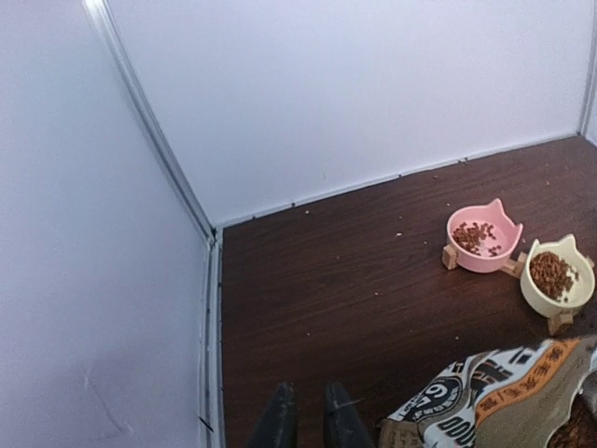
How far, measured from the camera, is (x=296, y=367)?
44.5cm

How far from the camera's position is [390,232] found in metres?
0.600

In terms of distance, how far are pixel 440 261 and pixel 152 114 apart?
0.624 meters

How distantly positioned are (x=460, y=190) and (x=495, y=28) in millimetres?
405

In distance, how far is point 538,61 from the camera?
0.580 metres

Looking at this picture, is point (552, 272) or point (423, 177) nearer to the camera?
point (552, 272)

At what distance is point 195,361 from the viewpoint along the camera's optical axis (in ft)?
1.656

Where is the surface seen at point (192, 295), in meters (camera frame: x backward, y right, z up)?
(-0.588, -0.226, -0.123)

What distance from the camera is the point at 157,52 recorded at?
48.6 centimetres

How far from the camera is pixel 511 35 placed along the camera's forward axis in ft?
1.768

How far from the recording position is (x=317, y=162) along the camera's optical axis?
2.298 feet

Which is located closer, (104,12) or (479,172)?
(104,12)

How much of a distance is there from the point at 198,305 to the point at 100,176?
1.065ft

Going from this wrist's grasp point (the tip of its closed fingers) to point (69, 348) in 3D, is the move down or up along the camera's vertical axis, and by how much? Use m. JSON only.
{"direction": "down", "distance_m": 0.067}

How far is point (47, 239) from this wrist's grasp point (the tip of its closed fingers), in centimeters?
32.8

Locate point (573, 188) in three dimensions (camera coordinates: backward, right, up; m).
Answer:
(-0.557, 0.635, 0.108)

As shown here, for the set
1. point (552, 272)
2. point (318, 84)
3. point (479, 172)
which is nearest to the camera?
point (552, 272)

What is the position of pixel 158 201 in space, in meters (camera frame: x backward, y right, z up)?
(-0.555, -0.285, 0.062)

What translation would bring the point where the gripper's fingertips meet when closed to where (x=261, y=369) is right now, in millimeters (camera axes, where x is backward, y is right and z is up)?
(-361, -71, -157)

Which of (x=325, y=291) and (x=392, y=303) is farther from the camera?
(x=325, y=291)

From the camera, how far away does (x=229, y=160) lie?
661 mm

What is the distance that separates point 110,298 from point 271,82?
0.479 metres

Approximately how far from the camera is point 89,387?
252 millimetres

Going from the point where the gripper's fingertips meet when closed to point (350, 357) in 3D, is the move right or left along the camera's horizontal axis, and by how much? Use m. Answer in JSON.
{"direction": "right", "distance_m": 0.064}

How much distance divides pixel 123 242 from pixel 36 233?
168 millimetres

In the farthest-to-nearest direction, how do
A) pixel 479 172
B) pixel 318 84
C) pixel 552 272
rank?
pixel 479 172 > pixel 318 84 > pixel 552 272

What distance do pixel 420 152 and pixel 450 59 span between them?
24.1cm
